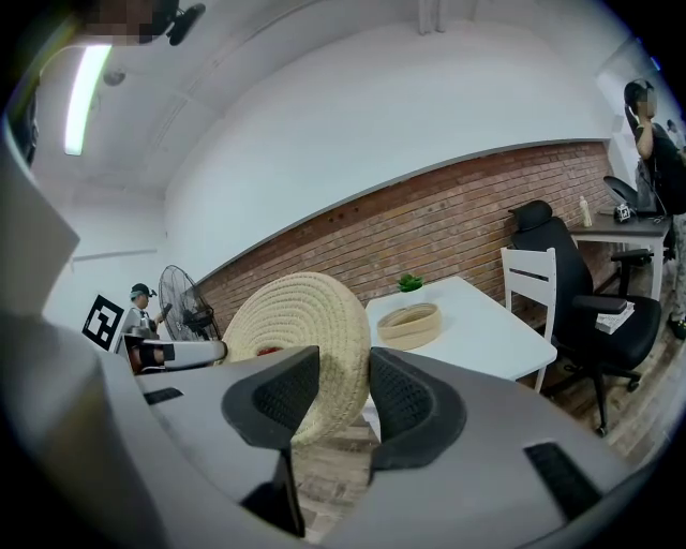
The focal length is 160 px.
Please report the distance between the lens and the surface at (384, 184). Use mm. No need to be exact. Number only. 907
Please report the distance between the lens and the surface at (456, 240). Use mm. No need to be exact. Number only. 913
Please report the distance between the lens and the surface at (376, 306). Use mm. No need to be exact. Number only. 968
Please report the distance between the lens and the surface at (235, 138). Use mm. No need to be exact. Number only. 1083
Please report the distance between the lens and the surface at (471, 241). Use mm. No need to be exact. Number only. 883
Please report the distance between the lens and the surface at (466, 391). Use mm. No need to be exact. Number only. 48
